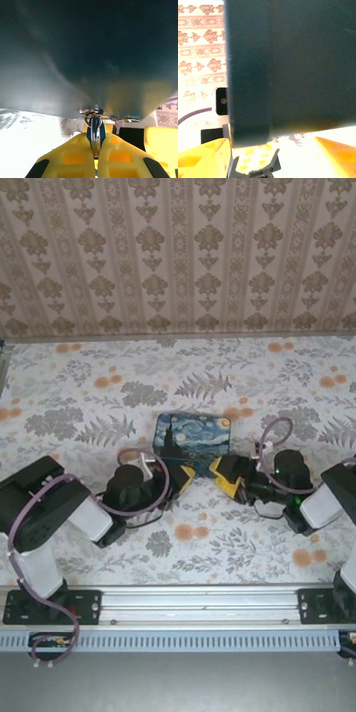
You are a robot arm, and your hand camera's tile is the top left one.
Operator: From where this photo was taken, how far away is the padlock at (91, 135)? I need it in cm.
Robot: 8.4 centimetres
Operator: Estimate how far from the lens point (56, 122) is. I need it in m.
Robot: 0.165 metres
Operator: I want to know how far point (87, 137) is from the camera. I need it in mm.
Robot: 87 millimetres
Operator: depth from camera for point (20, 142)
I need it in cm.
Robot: 11.4 centimetres
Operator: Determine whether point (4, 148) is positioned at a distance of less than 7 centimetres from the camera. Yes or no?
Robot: No
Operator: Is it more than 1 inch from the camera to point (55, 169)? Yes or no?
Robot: Yes
